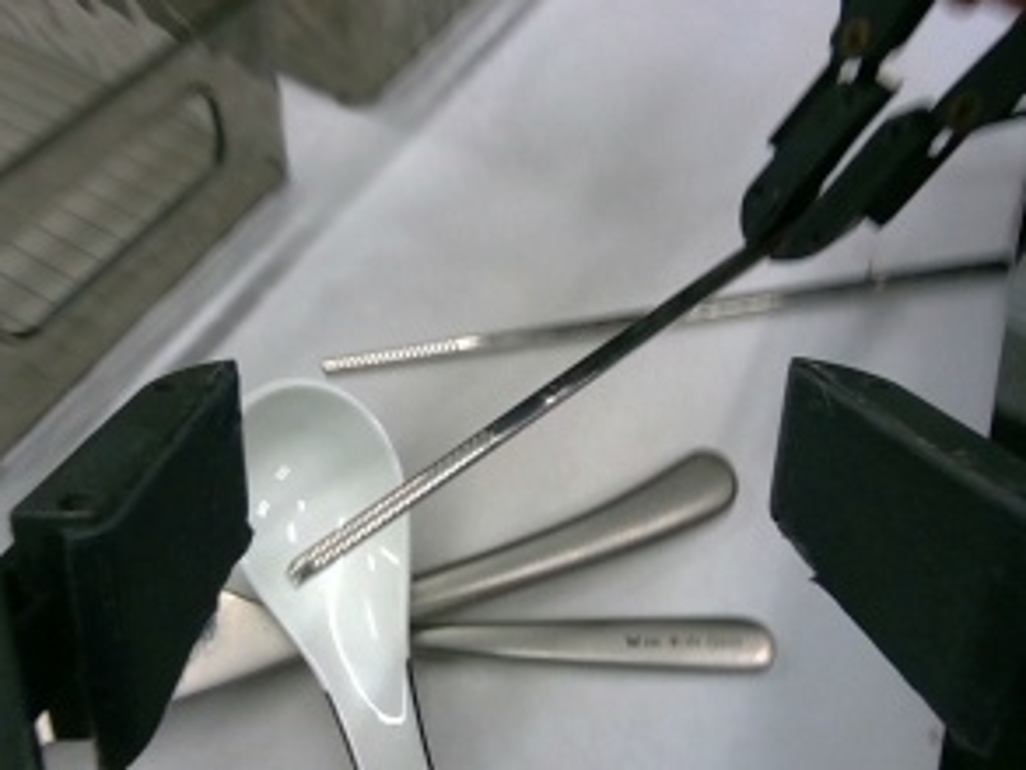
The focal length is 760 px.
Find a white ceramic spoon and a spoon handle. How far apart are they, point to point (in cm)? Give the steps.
White ceramic spoon: pixel (320, 453), depth ~ 17.6 cm
Spoon handle: pixel (684, 495), depth ~ 20.9 cm
Gap in the image plane ~ 9.6 cm
Depth gap = 20.9 - 17.6 = 3.3 cm
Straight-line distance = sqrt(gap in the image plane**2 + depth gap**2) = sqrt(9.6**2 + 3.3**2) = 10.2 cm
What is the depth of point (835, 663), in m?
0.190
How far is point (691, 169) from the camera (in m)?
0.290
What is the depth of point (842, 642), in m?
0.193
